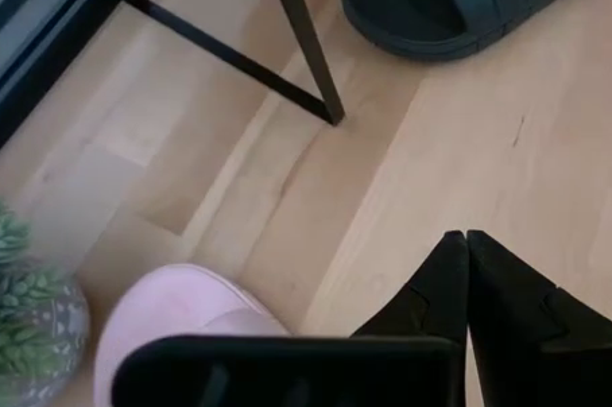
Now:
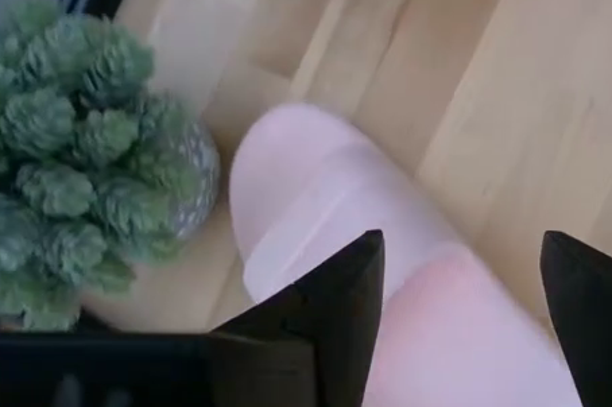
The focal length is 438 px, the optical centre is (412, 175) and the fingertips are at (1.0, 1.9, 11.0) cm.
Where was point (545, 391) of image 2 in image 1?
out of view
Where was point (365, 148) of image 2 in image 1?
[247, 311]
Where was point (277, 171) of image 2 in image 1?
[153, 336]
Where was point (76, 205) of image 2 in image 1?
out of view
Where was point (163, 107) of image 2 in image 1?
[31, 284]
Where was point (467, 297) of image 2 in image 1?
out of view
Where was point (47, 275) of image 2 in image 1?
out of view
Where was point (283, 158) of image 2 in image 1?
[161, 322]
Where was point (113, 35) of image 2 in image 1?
out of view
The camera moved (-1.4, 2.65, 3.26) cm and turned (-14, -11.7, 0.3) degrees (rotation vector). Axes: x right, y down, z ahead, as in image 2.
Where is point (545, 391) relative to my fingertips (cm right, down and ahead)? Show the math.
Match in image 1: out of view, so can't triangulate
Depth by eye ≈ 19.4 cm
Right of the camera = (x − centre x) × depth ÷ focal length = (545 − 412) × 19.4 ÷ 438 = 5.9 cm
Down from the camera = (y − centre y) × depth ÷ focal length = (391 − 175) × 19.4 ÷ 438 = 9.6 cm
From the fingertips = (right, down, depth) − fingertips = (5.9, 9.6, 19.4) − (1.0, 1.9, 11.0) = (4.9, 7.7, 8.4) cm
Between the fingers? no
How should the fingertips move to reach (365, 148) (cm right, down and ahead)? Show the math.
Match in image 1: (247, 311)
Lens distortion: small
Corrected for the turn = (247, 311) rotated by (14, 11.7, -0.3) degrees = (348, 196)
Shift in y = 196 − 148 = 48 px
Pixels from centre = 196 − 175 = 21 px
Depth = (focal length × move down − pixels from centre × move ahead) ÷ shift = (438 × 2.65 − 21 × 3.26) ÷ 48 = (1160.7 − 68.46) ÷ 48 = 1092.24 ÷ 48 = 22.8 cm
Right of the camera = (x − centre x) × depth ÷ focal length = (365 − 412) × 22.8 ÷ 438 = -2.4 cm
Down from the camera = (y − centre y) × depth ÷ focal length = (148 − 175) × 22.8 ÷ 438 = -1.4 cm
From the fingertips = (right, down, depth) − fingertips = (-2.4, -1.4, 22.8) − (1.0, 1.9, 11.0) = (-3.4, -3.3, 11.8) cm
Between the fingers? no
